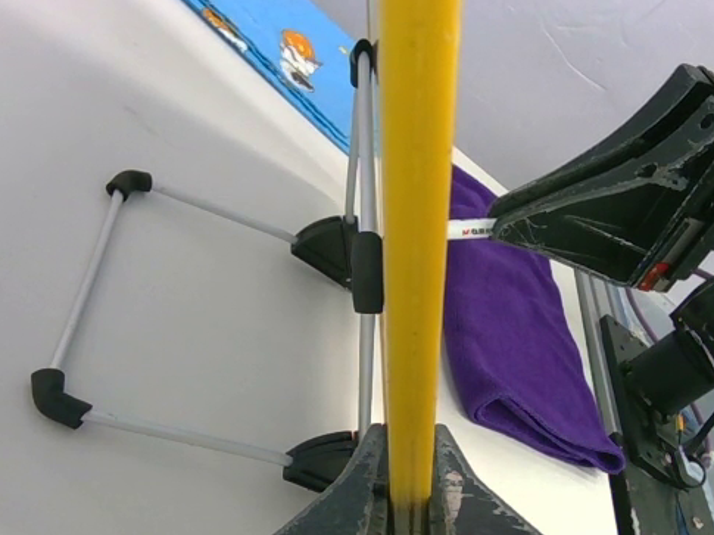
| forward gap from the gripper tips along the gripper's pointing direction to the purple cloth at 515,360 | 7.9 in |
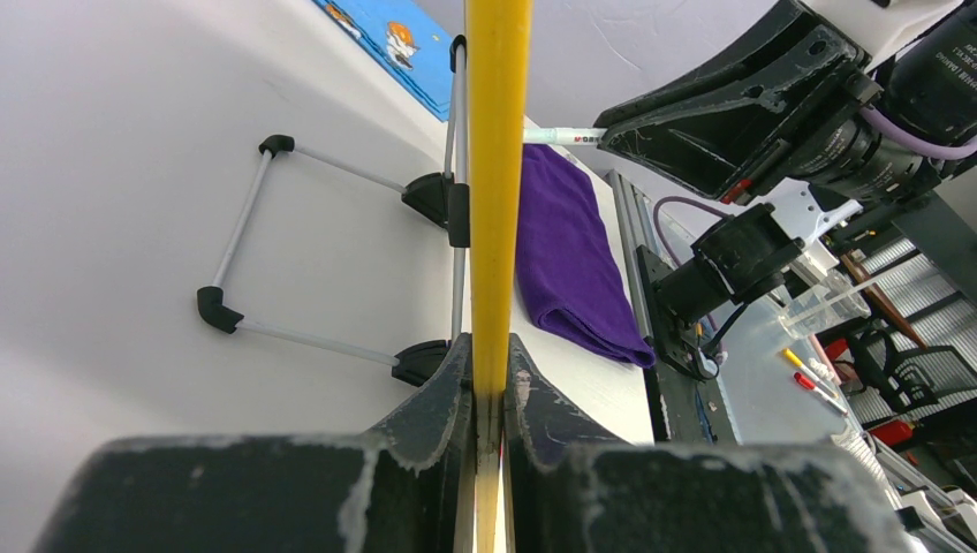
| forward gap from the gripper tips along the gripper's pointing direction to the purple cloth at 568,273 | 8.3 in |
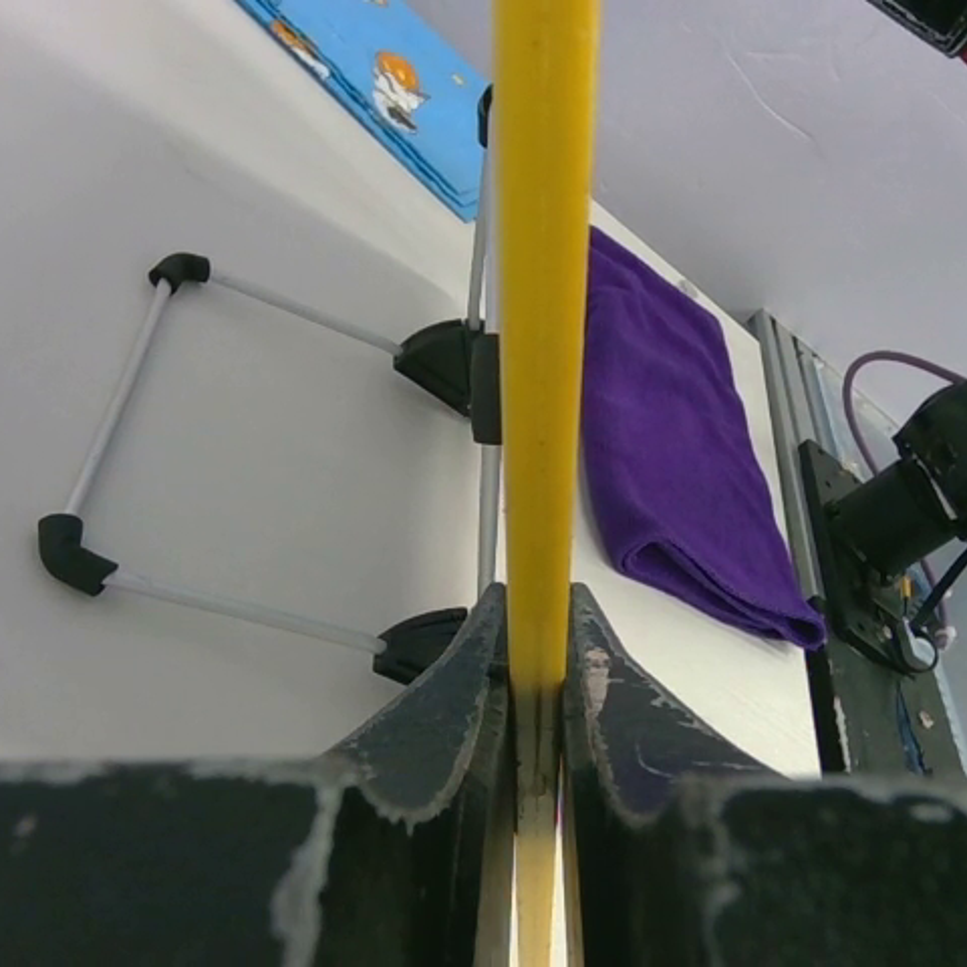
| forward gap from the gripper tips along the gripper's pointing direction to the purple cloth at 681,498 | 7.9 in |
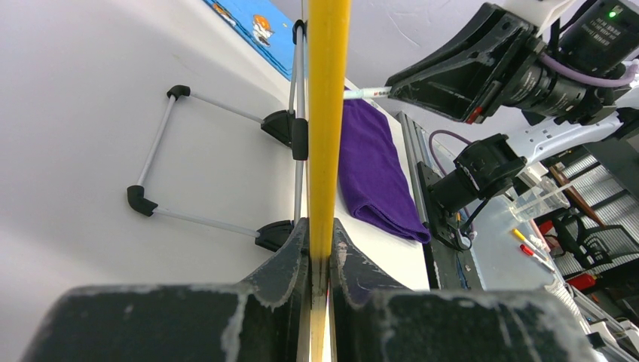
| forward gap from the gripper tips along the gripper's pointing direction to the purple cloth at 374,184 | 7.8 in |
